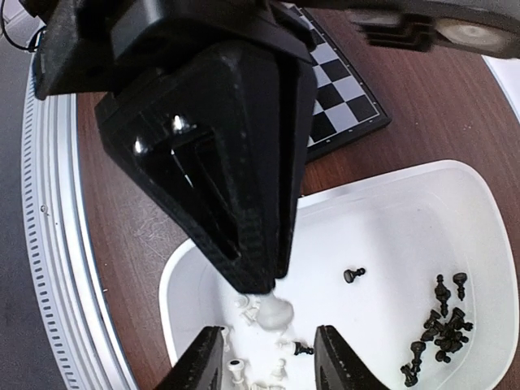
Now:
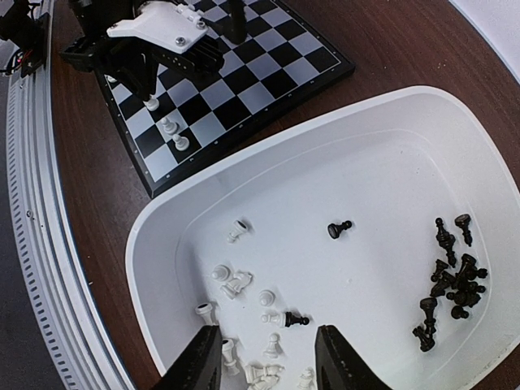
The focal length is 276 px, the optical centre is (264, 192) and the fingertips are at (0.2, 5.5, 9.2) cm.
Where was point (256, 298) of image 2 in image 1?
[270, 327]
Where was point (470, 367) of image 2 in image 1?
out of view
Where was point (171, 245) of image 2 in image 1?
[197, 274]
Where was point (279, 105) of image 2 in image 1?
[316, 149]
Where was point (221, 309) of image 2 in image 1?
[236, 333]
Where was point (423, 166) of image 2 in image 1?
[435, 225]
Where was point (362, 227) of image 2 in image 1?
[374, 275]
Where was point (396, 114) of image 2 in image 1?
[424, 181]
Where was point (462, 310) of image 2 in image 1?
[445, 355]
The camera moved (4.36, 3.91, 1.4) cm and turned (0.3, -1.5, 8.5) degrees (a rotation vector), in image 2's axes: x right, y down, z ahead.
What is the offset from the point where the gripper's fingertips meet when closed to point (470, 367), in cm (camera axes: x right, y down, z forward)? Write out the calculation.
Same point in image 1: out of view, so can't triangulate
Depth by eye ≈ 17.0 cm
Right of the camera ≈ 19.3 cm
Down from the camera ≈ 16.3 cm
From the fingertips = (right, down, depth) - fingertips = (19.3, 16.3, 17.0) - (0.2, 5.5, 9.2) = (19.1, 10.8, 7.8) cm
Would closing now pinch that exact spot? no
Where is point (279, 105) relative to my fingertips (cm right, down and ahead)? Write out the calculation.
Same point in image 1: (316, 149)
Lens distortion: small
Without the rotation = (316, 149) rotated by (-0.3, 1.5, -8.5) degrees = (317, 142)
Disparity in x = 317 - 279 = 38 px
Pixels from centre = 317 - 264 = 53 px
Depth = (focal length × move right - pixels from centre × move ahead) / disparity = (276 × 4.36 - 53 × 1.4) / 38 = (1203.36 - 74.2) / 38 = 1129.16 / 38 = 29.7 cm
Right of the camera ≈ 1.7 cm
Down from the camera ≈ -9.8 cm
From the fingertips = (right, down, depth) - fingertips = (1.7, -9.8, 29.7) - (0.2, 5.5, 9.2) = (1.5, -15.3, 20.5) cm
Would closing now pinch that exact spot? no
